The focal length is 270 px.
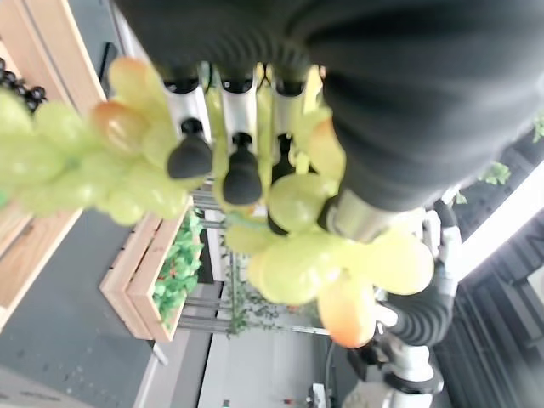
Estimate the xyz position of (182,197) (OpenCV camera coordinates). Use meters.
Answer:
(-0.050, -0.011, 0.139)

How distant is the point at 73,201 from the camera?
0.122 m

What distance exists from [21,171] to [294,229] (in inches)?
4.66

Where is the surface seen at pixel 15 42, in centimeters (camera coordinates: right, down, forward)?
(-31.6, -21.3, 31.3)

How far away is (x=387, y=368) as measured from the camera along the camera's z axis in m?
0.380

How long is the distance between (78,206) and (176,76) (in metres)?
0.080

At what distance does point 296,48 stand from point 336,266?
91 millimetres

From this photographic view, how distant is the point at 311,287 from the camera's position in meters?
0.120

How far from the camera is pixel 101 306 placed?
563mm

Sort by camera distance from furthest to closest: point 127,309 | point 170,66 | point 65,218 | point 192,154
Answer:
point 127,309 > point 65,218 > point 192,154 > point 170,66

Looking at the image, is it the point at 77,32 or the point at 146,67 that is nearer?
the point at 146,67

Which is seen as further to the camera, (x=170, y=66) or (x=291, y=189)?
(x=291, y=189)

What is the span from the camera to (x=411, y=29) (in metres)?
0.044

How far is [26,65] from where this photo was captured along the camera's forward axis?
1.097 ft

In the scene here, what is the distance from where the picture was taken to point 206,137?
0.114 m

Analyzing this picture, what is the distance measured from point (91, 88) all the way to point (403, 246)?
44.2cm

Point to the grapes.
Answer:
(290,254)

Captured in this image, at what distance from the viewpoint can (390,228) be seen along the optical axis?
9.1 centimetres
